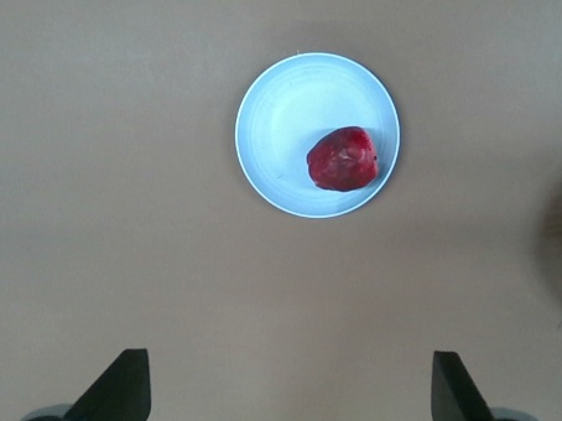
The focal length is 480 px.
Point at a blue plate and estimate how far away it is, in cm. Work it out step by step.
Pixel: (312, 94)
Opposite edges: (235, 135), (399, 135)
Size in pixels = 399 - 235 = 164 px
Actual size ≈ 19.8 cm
Depth = focal length × actual size / size in pixels = 480 × 19.8 / 164 = 58.0 cm
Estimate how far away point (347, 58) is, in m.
0.583
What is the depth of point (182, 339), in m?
0.669
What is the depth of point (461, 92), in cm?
58.7
